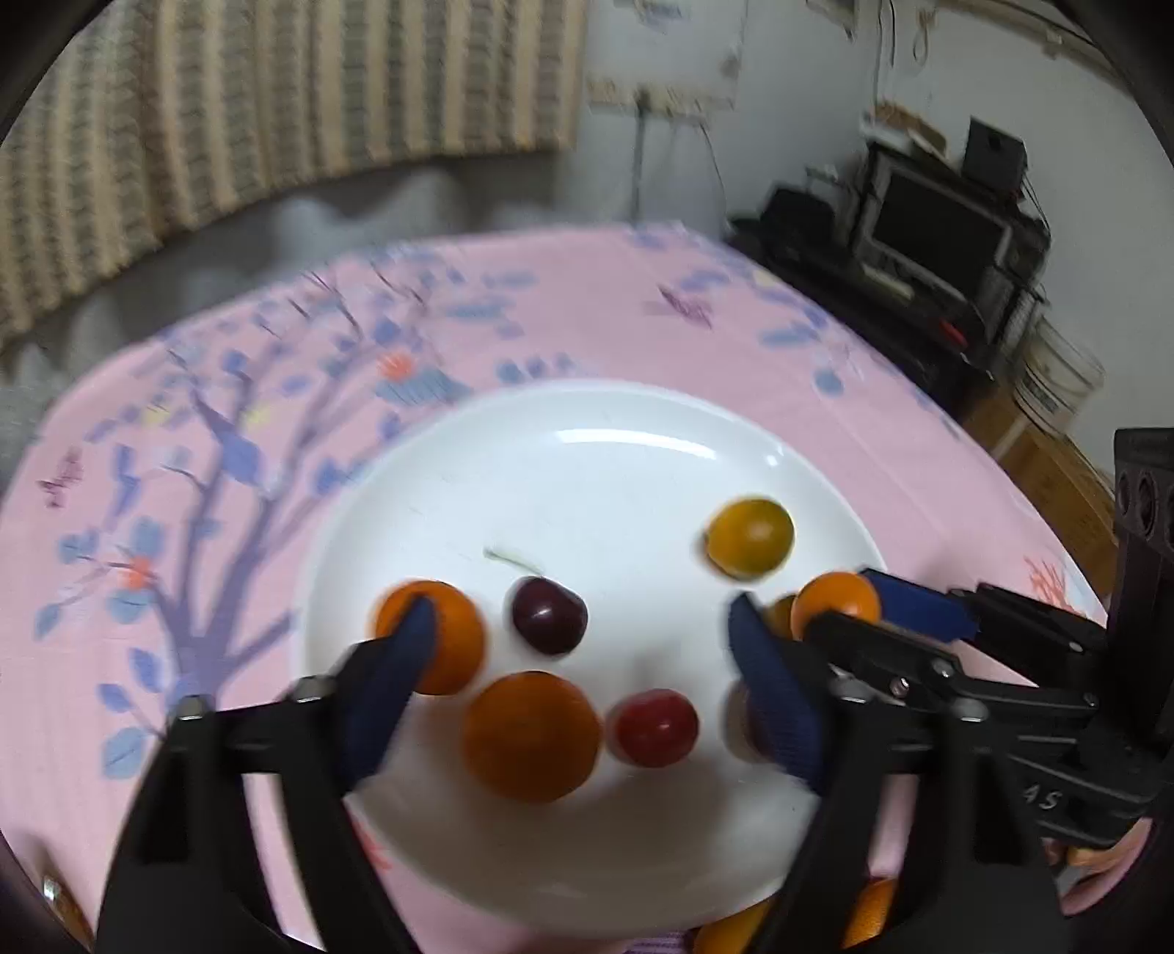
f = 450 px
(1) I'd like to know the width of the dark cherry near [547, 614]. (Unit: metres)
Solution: Around 0.030 metres across.
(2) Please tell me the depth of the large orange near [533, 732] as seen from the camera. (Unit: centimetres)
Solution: It's roughly 11.7 centimetres from the lens.
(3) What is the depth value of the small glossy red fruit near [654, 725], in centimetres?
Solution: Roughly 12.8 centimetres.
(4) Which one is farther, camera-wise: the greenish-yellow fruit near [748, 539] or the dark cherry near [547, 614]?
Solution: It would be the greenish-yellow fruit.
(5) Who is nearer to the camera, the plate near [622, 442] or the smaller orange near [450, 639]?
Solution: Closer: the smaller orange
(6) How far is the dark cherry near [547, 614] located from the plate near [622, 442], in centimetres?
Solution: It comes to 12.2 centimetres.
